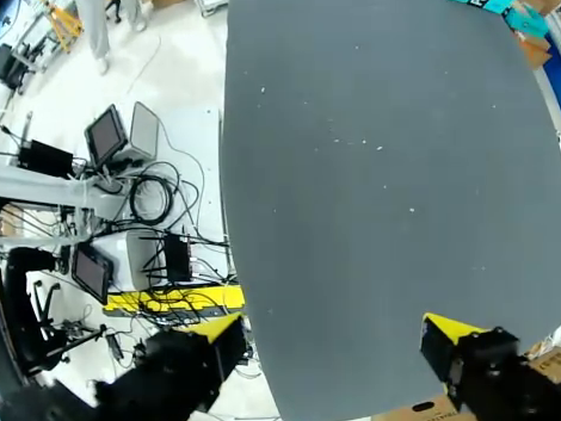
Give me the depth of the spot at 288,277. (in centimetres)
31.8 cm
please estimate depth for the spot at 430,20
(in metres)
0.331 m
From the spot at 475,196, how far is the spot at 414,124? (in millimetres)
148 mm
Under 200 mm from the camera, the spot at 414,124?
no
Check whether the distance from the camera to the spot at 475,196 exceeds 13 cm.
yes
